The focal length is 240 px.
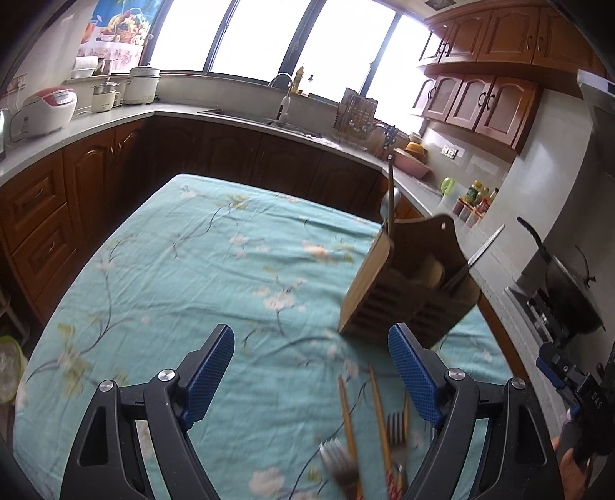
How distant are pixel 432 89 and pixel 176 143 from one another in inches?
70.71

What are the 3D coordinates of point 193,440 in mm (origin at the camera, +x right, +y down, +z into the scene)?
(-95, 148, 149)

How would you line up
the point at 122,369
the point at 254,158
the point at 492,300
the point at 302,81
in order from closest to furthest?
the point at 122,369
the point at 492,300
the point at 254,158
the point at 302,81

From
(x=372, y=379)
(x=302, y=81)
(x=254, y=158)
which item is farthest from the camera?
(x=302, y=81)

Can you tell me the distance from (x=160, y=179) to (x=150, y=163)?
12.2 cm

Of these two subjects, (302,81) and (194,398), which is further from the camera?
(302,81)

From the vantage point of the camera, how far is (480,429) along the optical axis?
0.738 feet

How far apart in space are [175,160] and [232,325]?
1270mm

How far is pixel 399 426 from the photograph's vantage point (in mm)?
216

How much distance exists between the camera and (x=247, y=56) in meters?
1.348

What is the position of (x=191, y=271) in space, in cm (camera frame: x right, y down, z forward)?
(-15.3, 1.2, 30.1)

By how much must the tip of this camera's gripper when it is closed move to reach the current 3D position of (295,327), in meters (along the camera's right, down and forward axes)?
(-0.015, 0.043, 0.160)

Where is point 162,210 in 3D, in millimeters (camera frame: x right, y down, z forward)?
(-260, -92, 379)

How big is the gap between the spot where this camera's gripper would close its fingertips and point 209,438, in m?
0.141

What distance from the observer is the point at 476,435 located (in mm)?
215

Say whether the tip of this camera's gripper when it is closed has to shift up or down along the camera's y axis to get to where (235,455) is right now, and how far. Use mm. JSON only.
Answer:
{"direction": "down", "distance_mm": 125}

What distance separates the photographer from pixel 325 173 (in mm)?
1173

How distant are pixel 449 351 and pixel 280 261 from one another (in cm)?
31.4

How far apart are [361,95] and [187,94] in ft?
4.294

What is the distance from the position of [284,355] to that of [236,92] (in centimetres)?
183.8

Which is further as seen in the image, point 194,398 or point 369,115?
point 369,115

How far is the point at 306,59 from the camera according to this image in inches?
53.11

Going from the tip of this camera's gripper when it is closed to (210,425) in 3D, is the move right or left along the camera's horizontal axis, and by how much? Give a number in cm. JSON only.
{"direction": "left", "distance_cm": 8.3}

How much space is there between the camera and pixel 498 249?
903 mm

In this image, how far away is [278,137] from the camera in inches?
42.69

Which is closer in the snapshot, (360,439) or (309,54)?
(360,439)

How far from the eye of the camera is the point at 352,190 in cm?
121.4
